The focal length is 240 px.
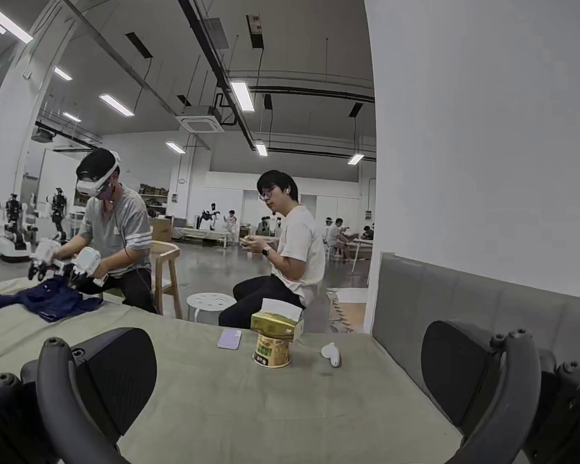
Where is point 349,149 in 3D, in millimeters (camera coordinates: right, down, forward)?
(2534, -3473, 9431)

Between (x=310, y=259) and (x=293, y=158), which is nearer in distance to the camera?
(x=310, y=259)

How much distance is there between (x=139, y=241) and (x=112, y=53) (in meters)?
5.089

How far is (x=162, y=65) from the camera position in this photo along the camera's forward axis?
5.190 meters

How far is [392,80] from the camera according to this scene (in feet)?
3.647

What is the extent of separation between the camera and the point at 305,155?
905.2 centimetres

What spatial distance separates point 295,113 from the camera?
26.732ft

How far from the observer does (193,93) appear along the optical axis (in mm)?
6908

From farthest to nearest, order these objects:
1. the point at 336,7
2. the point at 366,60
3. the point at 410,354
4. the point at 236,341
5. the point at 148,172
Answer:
1. the point at 148,172
2. the point at 366,60
3. the point at 336,7
4. the point at 236,341
5. the point at 410,354

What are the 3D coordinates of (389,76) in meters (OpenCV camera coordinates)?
(0.613, -0.935, 1.158)

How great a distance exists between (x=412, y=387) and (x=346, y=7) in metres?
5.653

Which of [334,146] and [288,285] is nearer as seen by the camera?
[288,285]

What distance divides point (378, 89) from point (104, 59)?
770.7 centimetres

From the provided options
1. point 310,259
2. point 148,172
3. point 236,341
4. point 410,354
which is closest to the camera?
point 410,354

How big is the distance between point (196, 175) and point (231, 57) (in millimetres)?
4917

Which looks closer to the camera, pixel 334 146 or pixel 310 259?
pixel 310 259

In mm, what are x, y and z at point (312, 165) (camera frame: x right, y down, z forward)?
(901, -2626, 9061)

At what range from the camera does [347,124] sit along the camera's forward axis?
336.61 inches

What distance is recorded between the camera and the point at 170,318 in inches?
37.73

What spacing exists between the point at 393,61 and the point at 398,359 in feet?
4.929

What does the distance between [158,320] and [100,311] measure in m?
0.290

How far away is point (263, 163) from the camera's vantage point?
8977 millimetres

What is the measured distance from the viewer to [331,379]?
65.2 centimetres
